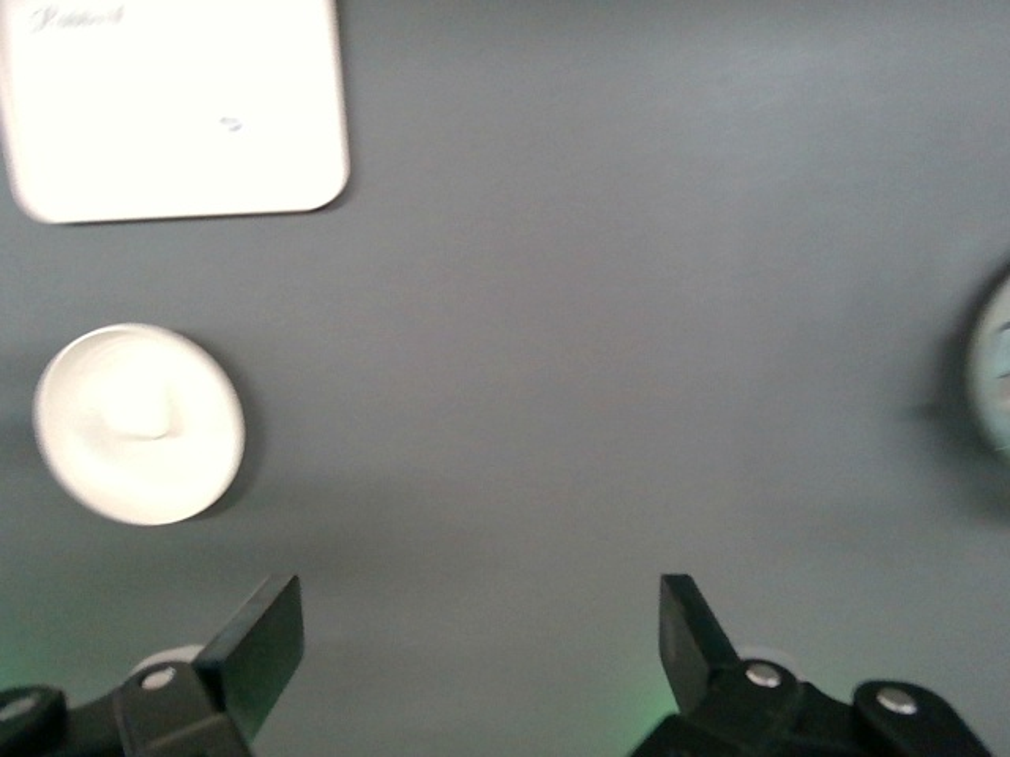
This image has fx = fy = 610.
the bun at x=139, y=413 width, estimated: 202 mm.
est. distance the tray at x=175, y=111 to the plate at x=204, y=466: 337 mm.
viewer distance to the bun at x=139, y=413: 598 mm.
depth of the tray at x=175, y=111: 551 mm.
